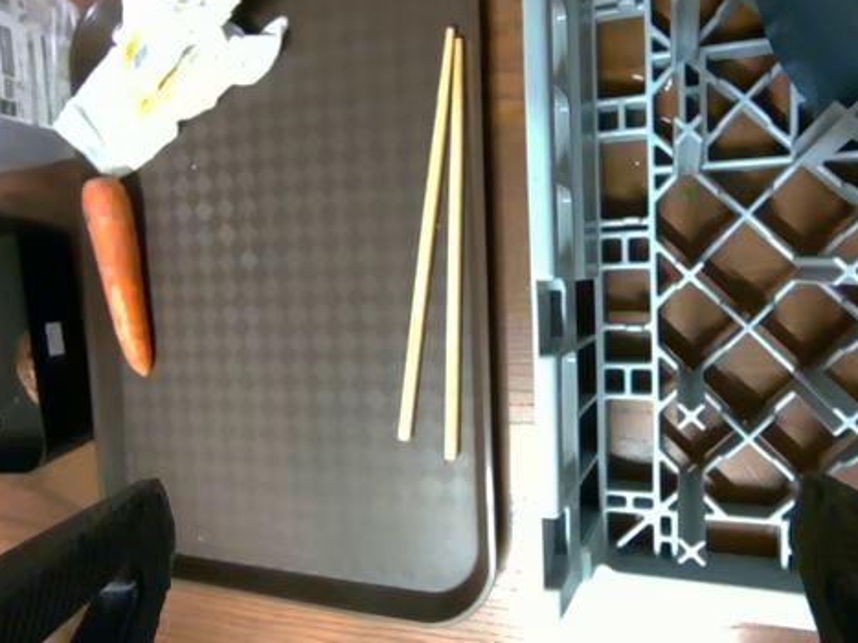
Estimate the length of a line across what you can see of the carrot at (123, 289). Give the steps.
Real size ≈ 13.7 cm
Edge pixels: (101, 176), (141, 375)
Apparent size = √((141 - 101)² + (375 - 176)²) = 203 px
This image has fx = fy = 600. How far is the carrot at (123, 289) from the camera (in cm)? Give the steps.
Depth = focal length · real size / apparent size = 600 · 13.7 / 203 = 40.5 cm
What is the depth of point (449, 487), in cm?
35.5
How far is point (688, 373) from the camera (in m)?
0.297
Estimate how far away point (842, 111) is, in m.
0.202
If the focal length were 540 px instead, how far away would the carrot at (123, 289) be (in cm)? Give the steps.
Depth = focal length · real size / apparent size = 540 · 13.7 / 203 = 36.4 cm
